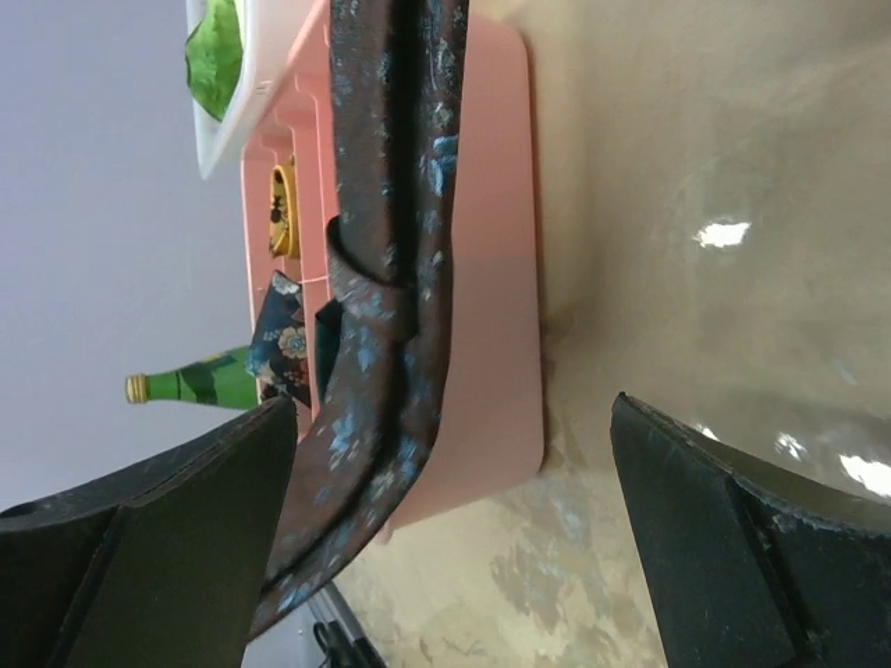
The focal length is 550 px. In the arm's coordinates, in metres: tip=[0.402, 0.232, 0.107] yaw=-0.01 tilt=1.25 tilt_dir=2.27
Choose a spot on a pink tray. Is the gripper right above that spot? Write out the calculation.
Pink tray: pixel (490, 446)
Spot straight below the gripper: (451, 408)
Gap right in the picture ≈ -0.068 m (as if seen from straight overhead; perspective puts the point's pixel right of the landing spot)
Gap up in the picture ≈ -0.033 m
Picture right, in the arm's axes = (cos(yaw), sin(yaw)) = (cos(-0.01), sin(-0.01)) = (1.000, -0.010)
Picture up, in the arm's axes = (-sin(yaw), cos(yaw)) = (0.010, 1.000)
Move = gap right * picture right + gap up * picture up = -0.068 * (1.000, -0.010) + (-0.033) * (0.010, 1.000) = (-0.068, -0.032) m
Goal = tip + move = (0.402, 0.232) + (-0.068, -0.032) = (0.334, 0.200) m
Length of the move = sqrt((-0.068)^2 + (-0.032)^2) = 0.075 m
Lined up (within 0.02 m)? 0.075 >= 0.02, so no
